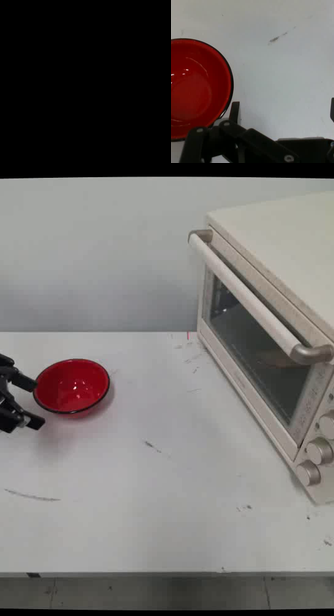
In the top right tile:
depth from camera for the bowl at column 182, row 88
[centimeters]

33.8

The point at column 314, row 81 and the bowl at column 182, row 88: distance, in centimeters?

23.6

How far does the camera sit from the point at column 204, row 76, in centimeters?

33.8

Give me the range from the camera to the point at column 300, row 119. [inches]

14.3

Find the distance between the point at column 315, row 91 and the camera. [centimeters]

38.3

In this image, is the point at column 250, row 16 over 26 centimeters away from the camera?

yes

